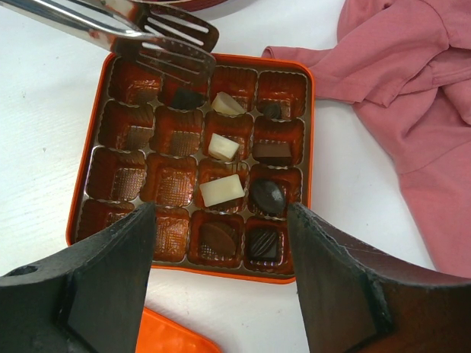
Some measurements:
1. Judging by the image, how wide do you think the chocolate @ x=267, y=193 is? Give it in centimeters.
roughly 2.4 cm
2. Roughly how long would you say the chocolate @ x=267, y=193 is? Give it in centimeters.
roughly 3.5 cm
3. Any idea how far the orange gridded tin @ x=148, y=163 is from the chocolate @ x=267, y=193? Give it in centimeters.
roughly 10.5 cm
